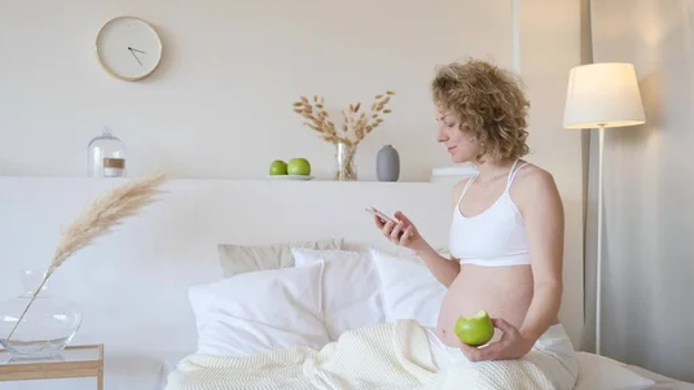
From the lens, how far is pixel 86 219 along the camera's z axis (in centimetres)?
235

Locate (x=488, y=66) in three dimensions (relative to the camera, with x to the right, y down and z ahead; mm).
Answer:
(372, -336, 1847)

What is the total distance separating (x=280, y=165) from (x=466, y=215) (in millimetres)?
1164

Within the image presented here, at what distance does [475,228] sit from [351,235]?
1.11 m

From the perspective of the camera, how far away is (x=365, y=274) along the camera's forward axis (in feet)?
8.39

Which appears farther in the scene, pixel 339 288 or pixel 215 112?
pixel 215 112

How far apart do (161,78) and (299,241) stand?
0.88m

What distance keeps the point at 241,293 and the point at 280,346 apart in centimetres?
25

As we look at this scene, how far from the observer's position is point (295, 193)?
277 cm

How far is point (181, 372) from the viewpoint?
2.01m

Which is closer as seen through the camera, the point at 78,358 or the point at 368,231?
the point at 78,358

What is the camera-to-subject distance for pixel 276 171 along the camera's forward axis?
9.25 feet

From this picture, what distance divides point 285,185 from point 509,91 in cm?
117

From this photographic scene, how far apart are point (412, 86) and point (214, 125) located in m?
0.90

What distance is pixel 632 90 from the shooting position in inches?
111

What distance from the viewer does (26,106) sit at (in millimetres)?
2754

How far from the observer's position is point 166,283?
8.64 feet

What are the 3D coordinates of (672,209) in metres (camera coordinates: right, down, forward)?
(1.28, 0.06, 2.76)

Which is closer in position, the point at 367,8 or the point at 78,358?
the point at 78,358

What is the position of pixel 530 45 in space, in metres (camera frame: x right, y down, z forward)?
(0.83, -0.68, 3.19)

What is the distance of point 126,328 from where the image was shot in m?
2.59
